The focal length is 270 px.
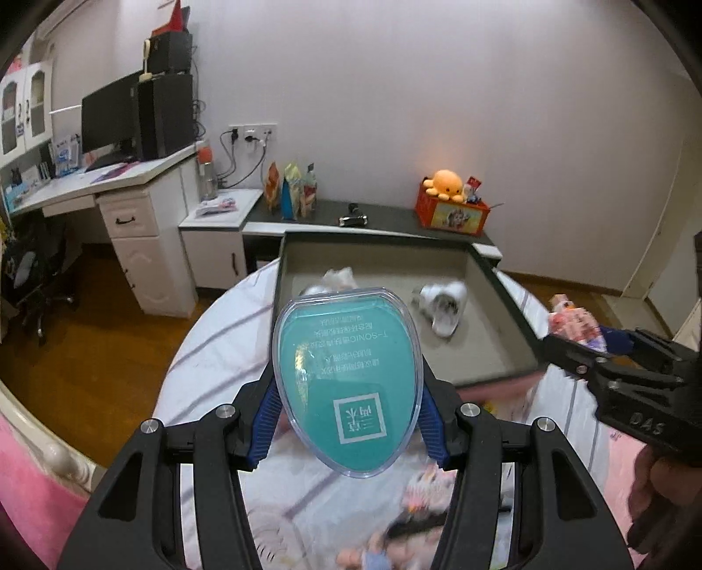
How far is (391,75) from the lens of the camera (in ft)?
3.060

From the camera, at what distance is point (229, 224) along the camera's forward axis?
101.8 centimetres

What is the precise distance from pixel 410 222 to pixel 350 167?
15.77 inches

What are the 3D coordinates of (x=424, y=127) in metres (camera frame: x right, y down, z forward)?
(0.386, -0.781, 1.100)

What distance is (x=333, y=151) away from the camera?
3.900 feet

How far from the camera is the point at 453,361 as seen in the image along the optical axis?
282 millimetres

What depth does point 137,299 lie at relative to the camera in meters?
1.065

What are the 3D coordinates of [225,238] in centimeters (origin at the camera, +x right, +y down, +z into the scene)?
(-50.3, -21.3, 104.9)

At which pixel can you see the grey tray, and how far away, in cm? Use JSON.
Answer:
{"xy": [505, 307], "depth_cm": 30.4}

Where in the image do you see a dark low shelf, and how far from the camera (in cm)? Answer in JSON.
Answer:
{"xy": [386, 219], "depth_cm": 123.6}

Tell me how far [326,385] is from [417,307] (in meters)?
0.276

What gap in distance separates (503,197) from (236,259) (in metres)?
1.479

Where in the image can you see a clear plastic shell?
(346,377)

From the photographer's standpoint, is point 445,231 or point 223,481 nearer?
point 223,481

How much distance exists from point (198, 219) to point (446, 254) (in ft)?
3.451

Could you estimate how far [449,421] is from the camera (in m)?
0.071

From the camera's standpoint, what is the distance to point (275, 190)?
1114 millimetres

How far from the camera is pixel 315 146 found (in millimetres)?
1168

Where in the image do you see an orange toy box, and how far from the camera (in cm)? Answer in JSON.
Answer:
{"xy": [452, 211], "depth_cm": 116.2}

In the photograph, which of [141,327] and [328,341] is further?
[141,327]

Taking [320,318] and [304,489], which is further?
[304,489]
